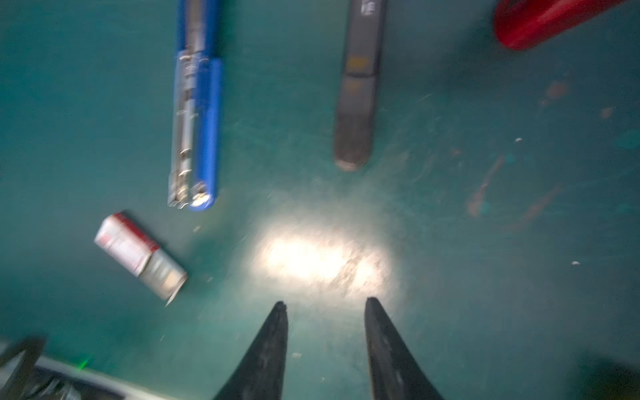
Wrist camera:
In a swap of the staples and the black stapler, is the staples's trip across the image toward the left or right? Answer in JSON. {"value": "right"}
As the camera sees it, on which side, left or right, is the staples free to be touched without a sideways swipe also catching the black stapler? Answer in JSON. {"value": "left"}
